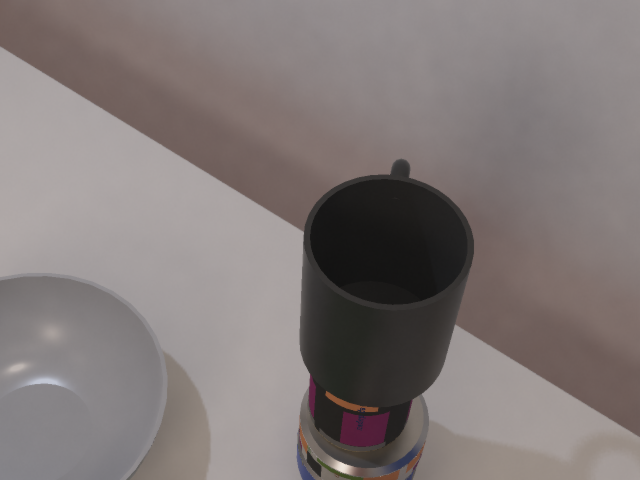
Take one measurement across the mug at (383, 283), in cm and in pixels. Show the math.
Physical size ≈ 7.6 cm
Endpoints: (302, 280), (465, 286)
Size in the image = sqrt((465 - 302)^2 + (286 - 280)^2) = 163 px
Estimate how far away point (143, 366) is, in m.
0.684
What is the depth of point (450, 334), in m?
0.481
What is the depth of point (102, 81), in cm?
107.2
